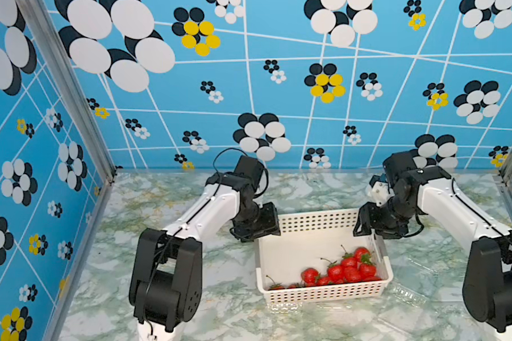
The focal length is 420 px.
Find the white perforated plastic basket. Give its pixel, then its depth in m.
(315, 256), 1.046 m
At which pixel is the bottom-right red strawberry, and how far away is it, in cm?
(367, 272), 98.5 cm
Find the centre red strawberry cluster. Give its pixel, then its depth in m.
(348, 270), 0.975 m
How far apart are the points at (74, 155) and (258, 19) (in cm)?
59.7
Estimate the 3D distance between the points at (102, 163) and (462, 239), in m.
0.994
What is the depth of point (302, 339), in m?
0.911
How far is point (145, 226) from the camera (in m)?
1.107
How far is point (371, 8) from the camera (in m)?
0.907
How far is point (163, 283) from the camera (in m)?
0.595
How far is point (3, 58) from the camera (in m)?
0.827
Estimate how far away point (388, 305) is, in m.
0.963
